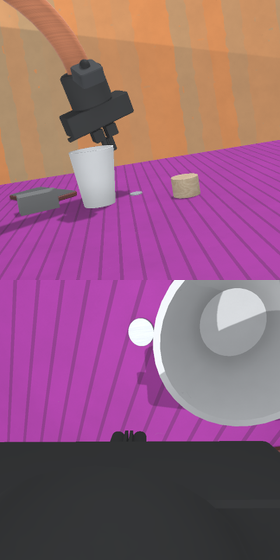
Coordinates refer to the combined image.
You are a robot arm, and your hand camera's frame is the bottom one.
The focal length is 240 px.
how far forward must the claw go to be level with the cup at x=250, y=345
roughly 4.0 cm
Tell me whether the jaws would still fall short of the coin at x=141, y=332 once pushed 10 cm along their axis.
no
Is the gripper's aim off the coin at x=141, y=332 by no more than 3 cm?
no
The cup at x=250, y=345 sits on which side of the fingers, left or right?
right
